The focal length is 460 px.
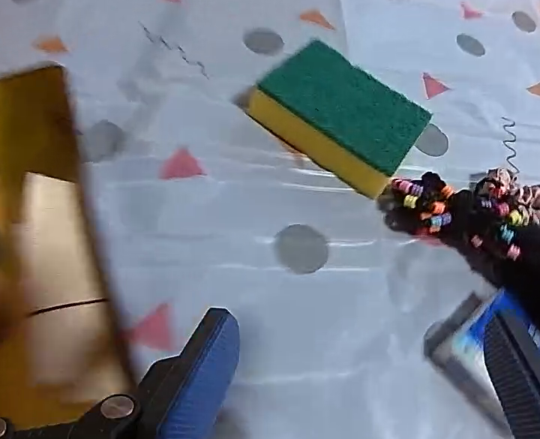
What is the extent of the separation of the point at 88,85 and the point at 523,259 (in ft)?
0.99

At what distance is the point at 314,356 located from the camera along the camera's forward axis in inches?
9.02

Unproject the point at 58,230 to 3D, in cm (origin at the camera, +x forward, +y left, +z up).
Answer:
(20.3, 10.1, -0.6)

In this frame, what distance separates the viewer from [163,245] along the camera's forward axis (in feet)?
0.81

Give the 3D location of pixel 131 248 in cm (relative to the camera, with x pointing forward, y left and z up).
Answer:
(24.2, 7.5, -1.6)

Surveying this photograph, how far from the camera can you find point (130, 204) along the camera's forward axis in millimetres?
254

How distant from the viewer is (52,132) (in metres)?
0.27

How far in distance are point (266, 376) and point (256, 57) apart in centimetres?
22.2

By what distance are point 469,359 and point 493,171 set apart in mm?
137

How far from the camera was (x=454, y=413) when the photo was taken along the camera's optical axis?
0.22 m

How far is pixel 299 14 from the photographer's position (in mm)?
361

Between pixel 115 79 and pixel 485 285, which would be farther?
pixel 115 79

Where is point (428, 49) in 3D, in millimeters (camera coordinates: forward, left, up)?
(367, -135, 150)

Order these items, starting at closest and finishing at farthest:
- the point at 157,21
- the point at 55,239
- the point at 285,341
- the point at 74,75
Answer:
the point at 55,239
the point at 285,341
the point at 74,75
the point at 157,21

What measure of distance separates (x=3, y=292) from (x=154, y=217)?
0.321 feet

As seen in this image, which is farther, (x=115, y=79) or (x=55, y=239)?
(x=115, y=79)

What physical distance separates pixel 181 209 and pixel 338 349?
0.11m

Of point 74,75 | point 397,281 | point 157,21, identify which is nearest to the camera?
point 397,281

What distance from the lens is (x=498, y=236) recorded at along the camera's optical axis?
9.81 inches

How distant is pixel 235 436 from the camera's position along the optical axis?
203 mm

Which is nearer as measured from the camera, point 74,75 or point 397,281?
point 397,281

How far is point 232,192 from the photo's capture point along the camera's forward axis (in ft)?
0.88

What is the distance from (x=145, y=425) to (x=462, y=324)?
0.22 m
